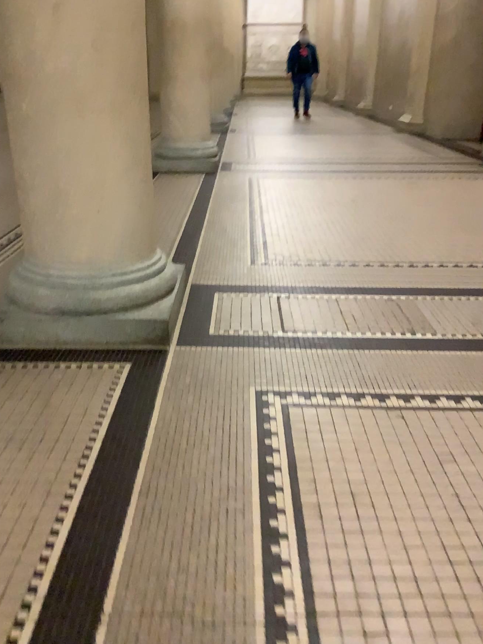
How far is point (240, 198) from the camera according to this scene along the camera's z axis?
183 inches

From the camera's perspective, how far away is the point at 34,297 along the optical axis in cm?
224

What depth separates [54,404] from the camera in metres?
1.85

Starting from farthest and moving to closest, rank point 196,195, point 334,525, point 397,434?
point 196,195
point 397,434
point 334,525

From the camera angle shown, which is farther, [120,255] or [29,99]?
[120,255]

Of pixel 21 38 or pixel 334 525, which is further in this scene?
pixel 21 38

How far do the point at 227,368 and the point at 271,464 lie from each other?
555mm

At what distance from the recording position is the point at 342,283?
2.95m

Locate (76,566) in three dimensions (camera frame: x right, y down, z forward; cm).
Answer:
(-35, 52, 125)

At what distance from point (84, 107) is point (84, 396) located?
992 millimetres

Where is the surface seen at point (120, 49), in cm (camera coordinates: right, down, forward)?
(-42, -94, 199)

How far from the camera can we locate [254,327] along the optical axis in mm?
2412

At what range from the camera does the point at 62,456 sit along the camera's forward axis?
5.25 feet

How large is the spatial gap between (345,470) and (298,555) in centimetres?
34

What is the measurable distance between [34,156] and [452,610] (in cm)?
187

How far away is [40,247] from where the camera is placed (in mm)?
2240

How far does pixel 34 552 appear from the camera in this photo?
1291mm

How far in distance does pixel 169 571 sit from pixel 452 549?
0.63 meters

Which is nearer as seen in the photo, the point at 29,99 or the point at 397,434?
the point at 397,434

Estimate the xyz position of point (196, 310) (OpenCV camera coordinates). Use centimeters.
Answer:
(-20, -5, 258)

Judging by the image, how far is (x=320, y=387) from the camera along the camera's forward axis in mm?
1972

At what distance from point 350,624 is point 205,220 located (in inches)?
127

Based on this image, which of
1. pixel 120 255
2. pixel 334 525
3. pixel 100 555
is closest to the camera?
pixel 100 555
